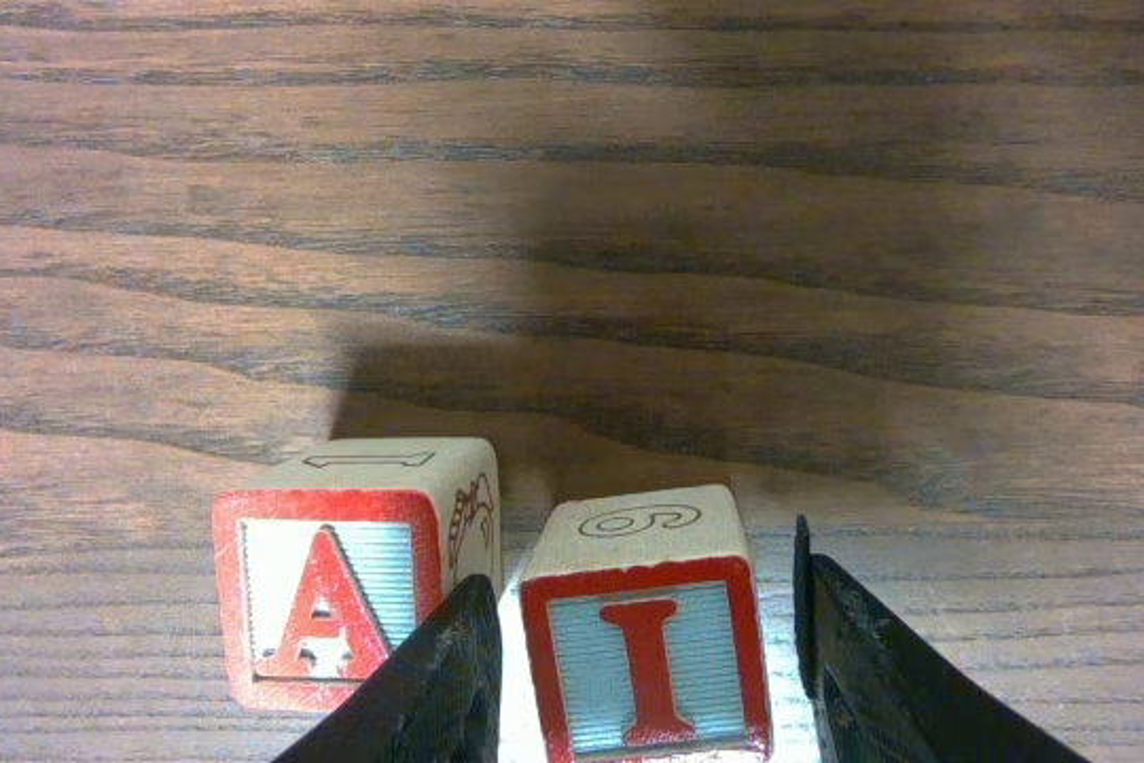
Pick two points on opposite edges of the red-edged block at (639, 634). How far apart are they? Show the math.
Real span ≈ 2.8 cm
Opposite edges: (529, 648), (756, 620)
Span in pixels = √((756 - 529)² + (648 - 620)²) = 229 px
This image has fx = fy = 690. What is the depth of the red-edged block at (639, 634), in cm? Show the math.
Depth = focal length × real span / span in pixels = 690 × 2.8 / 229 = 8.4 cm
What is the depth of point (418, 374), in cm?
11.4
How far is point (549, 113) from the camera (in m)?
0.108
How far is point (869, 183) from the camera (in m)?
0.107
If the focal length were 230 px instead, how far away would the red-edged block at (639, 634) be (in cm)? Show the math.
Depth = focal length × real span / span in pixels = 230 × 2.8 / 229 = 2.8 cm
